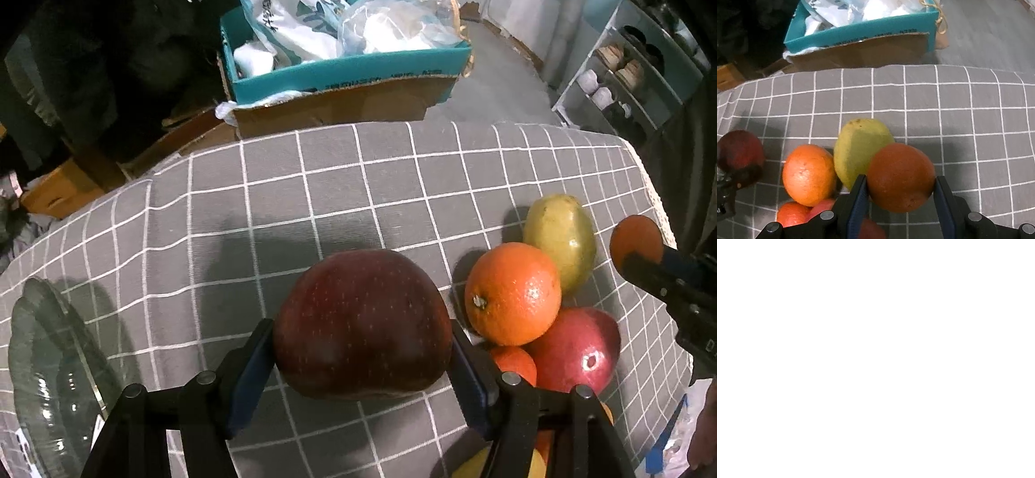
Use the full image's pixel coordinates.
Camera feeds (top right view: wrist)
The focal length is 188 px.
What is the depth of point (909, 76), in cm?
22.4
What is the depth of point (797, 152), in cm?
15.4
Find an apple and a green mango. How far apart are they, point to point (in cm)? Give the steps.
Apple: pixel (740, 153), depth ≈ 13.8 cm
Green mango: pixel (857, 150), depth ≈ 15.0 cm
Difference in the image plane ≈ 12.8 cm
Depth difference = 15.0 − 13.8 = 1.2 cm
Total distance = √(difference in the image plane² + depth difference²) = √(12.8² + 1.2²) = 12.9 cm
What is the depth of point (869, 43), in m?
0.38
